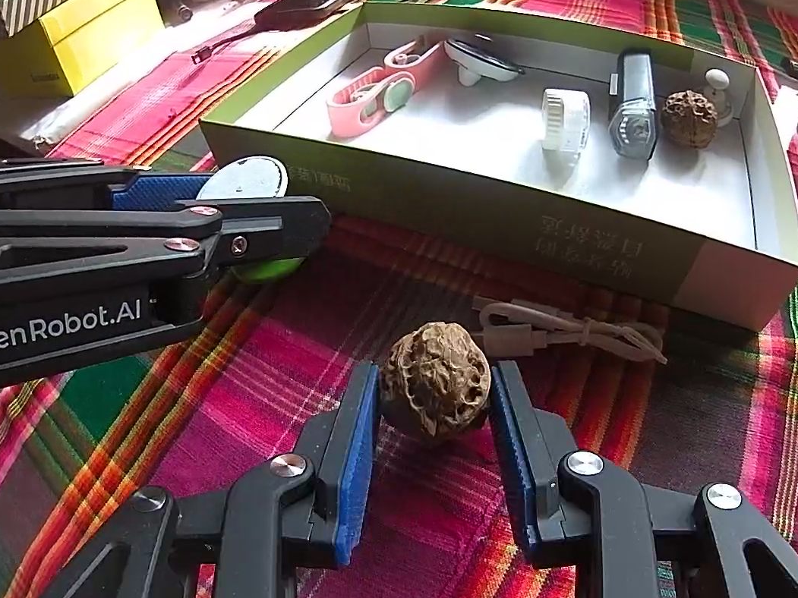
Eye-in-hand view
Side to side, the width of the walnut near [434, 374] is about 26 mm.
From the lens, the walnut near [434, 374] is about 104 mm away.
